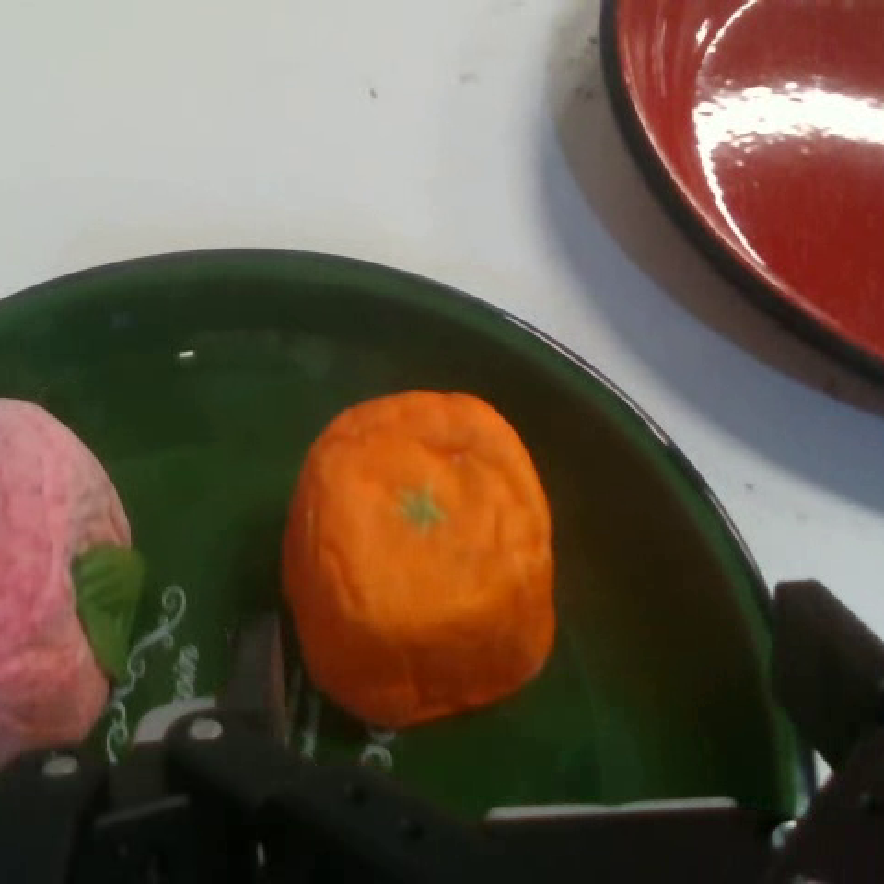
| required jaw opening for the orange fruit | 5.7 cm. |
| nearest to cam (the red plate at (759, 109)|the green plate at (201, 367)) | The green plate. |
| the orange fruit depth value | 21.4 cm. |
